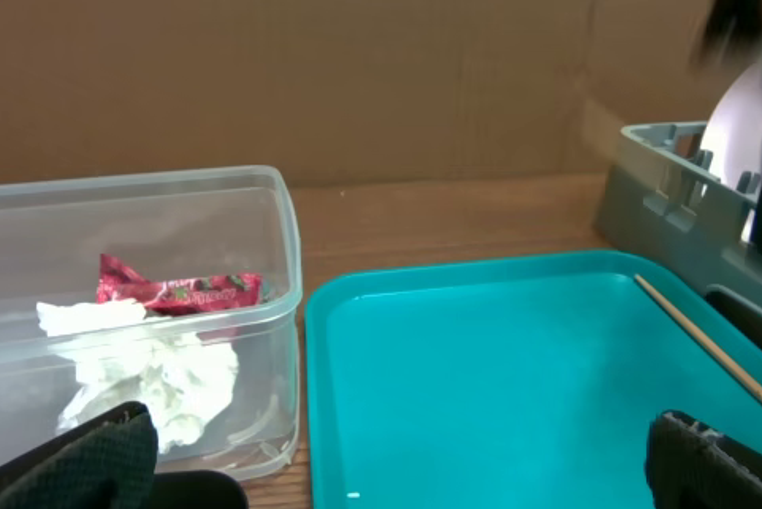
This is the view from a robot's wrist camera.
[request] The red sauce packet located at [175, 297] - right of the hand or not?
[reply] No
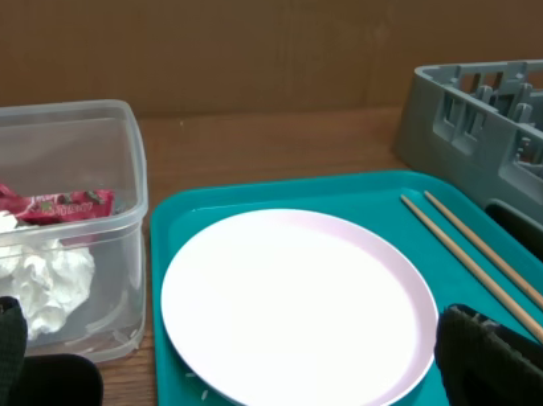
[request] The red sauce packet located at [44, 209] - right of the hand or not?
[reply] No
